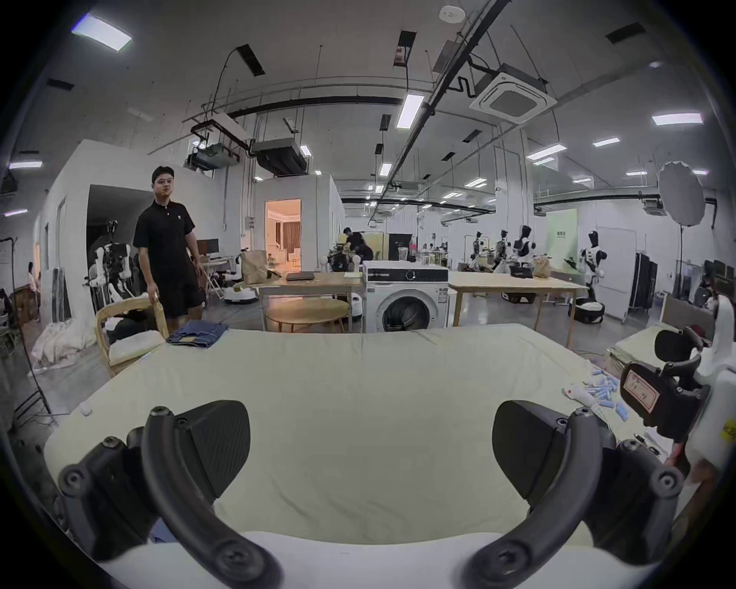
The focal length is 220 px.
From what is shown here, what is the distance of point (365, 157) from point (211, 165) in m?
5.686

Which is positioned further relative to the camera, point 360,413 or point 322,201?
point 322,201

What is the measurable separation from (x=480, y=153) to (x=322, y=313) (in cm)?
803.2

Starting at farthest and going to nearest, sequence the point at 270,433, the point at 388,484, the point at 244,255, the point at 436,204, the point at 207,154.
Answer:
the point at 436,204 → the point at 207,154 → the point at 244,255 → the point at 270,433 → the point at 388,484

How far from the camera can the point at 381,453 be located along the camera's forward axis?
0.388 m

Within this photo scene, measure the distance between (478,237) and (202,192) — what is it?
794.4 centimetres

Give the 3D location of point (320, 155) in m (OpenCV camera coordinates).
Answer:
(-1.906, -5.579, 7.462)

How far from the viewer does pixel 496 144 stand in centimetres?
510.8

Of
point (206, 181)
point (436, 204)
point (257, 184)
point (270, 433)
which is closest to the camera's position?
point (270, 433)

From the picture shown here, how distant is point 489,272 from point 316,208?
5.110 meters

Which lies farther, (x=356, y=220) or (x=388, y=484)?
(x=356, y=220)

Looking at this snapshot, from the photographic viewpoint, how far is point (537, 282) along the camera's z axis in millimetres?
1730

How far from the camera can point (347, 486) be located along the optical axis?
30.3 centimetres

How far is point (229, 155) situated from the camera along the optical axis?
4046 millimetres

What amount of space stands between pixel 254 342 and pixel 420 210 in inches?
311.49

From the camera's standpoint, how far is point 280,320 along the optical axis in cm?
160.2

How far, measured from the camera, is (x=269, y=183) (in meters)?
5.565

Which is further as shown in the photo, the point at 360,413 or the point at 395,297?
the point at 395,297

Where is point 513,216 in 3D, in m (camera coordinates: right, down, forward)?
(4.359, -2.363, 5.395)

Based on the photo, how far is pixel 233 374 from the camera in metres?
0.631

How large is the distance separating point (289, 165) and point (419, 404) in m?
6.042

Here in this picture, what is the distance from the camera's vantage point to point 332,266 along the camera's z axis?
9.252 ft

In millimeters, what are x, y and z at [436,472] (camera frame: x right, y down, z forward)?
(136, 353, 328)
